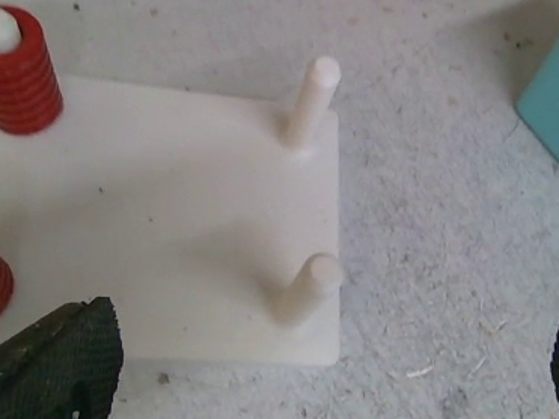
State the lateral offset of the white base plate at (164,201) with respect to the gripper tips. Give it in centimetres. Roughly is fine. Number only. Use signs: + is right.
-8
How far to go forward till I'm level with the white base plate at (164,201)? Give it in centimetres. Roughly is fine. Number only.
14
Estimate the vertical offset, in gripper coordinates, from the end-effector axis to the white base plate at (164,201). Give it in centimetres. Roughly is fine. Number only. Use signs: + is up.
-6
